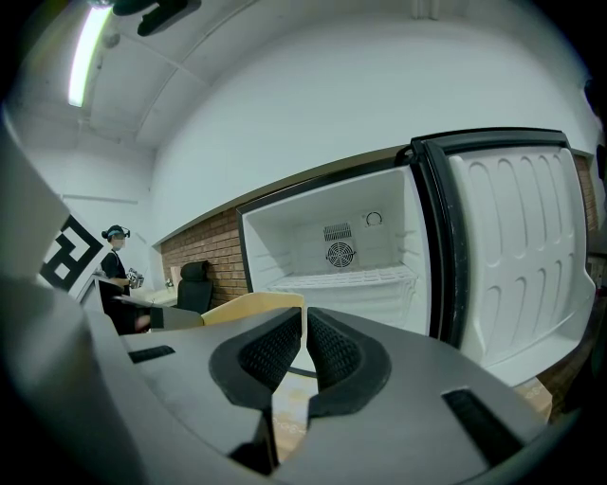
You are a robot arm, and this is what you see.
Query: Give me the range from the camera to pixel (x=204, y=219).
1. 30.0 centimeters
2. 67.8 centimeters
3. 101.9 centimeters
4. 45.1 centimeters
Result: 3. 101.9 centimeters
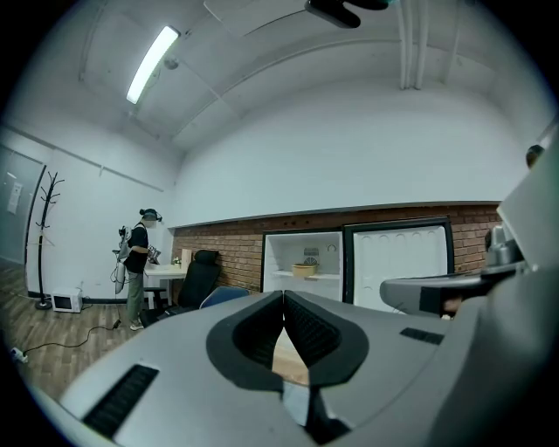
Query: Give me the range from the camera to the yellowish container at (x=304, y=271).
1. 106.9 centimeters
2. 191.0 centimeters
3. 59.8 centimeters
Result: 3. 59.8 centimeters
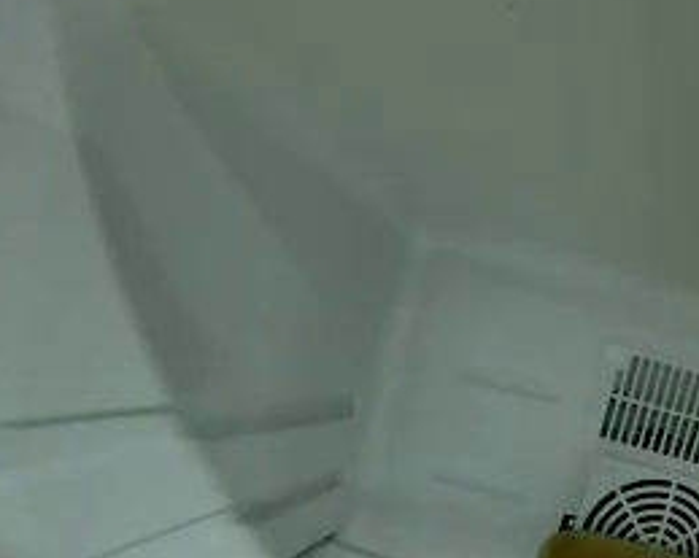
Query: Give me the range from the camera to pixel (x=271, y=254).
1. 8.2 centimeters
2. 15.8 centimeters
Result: 2. 15.8 centimeters
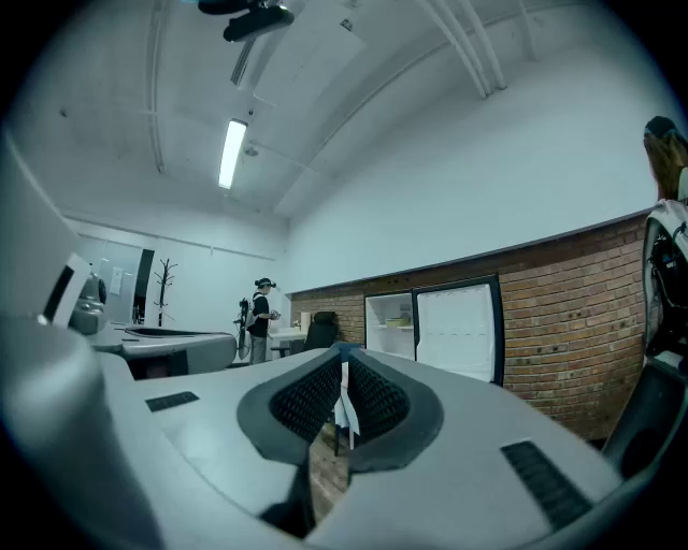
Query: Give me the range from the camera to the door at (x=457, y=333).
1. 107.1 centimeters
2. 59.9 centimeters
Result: 2. 59.9 centimeters
